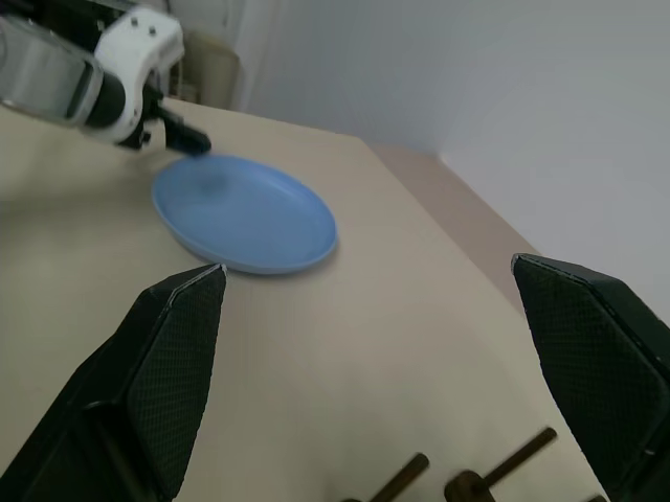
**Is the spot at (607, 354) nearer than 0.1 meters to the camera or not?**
yes

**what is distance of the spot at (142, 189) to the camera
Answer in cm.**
41.2 centimeters

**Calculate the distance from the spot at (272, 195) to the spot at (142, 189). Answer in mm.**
143 millimeters

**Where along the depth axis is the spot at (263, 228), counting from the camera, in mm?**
437 millimeters

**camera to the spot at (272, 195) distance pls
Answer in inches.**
19.2 inches

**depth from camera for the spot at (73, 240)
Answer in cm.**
33.0 centimeters

